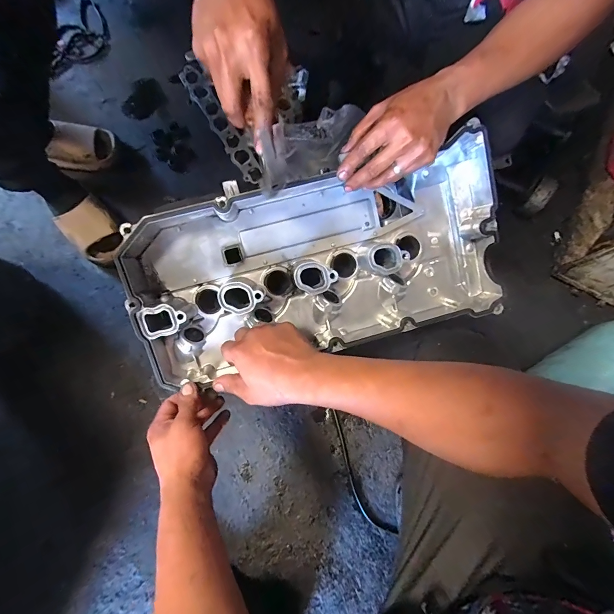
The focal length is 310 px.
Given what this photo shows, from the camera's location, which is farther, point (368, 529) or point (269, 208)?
point (368, 529)

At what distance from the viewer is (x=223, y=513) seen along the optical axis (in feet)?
2.06

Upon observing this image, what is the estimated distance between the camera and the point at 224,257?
44.0cm

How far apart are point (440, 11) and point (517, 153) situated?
361 mm

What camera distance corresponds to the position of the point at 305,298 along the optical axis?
455 mm

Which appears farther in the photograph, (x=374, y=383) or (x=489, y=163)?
(x=489, y=163)

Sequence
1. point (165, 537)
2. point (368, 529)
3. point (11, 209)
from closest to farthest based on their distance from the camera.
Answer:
point (165, 537)
point (368, 529)
point (11, 209)

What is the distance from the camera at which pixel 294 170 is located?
714 mm

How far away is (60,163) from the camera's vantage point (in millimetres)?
735

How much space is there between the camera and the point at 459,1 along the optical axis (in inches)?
19.37

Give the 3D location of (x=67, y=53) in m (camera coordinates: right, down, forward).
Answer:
(-0.661, -0.700, 0.870)

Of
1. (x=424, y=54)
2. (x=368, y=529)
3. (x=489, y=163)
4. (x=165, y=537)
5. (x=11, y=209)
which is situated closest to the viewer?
(x=165, y=537)

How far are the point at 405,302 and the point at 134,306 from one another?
1.219 feet

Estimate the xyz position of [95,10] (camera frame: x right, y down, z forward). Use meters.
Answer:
(-0.603, -0.846, 0.899)

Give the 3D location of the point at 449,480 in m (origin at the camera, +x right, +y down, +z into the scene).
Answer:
(0.158, 0.193, 0.349)

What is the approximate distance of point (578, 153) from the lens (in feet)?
2.71

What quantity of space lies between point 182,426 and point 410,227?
41.8cm

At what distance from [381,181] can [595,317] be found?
746mm

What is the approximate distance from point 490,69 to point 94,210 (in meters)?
0.78

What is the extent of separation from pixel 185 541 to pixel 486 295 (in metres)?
0.48

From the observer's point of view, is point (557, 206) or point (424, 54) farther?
point (557, 206)

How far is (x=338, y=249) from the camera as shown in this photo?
0.46 m

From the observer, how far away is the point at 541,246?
30.87 inches
